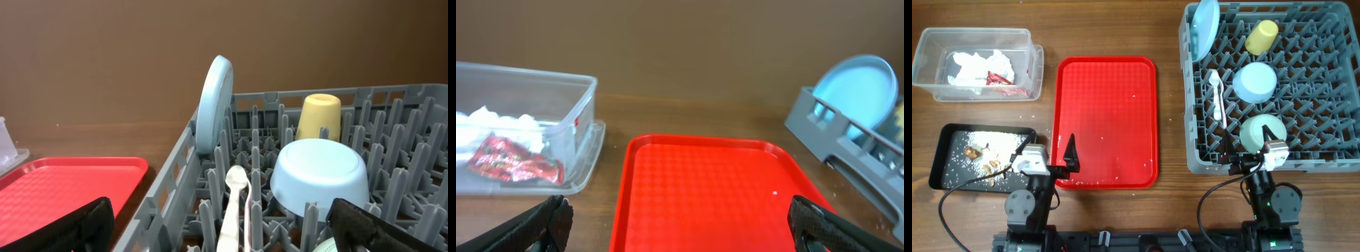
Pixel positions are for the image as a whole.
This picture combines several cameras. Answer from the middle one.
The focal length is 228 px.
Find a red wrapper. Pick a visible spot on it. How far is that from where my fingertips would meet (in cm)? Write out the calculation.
Where the fingertips would meet: at (678, 207), depth ≈ 9.5 cm
Red wrapper: at (516, 162), depth ≈ 28.4 cm
Forward = object depth - fingertip depth = 28.4 - 9.5 = 18.9 cm
Right of the fingertips ≈ -20.7 cm
Down from the fingertips ≈ 1.2 cm
Distance = √(forward² + right² + down²) = √(18.9² + (-20.7)² + 1.2²) = 28.1 cm
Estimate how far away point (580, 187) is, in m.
0.312
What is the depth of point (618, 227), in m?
0.260
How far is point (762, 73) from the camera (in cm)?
62.1
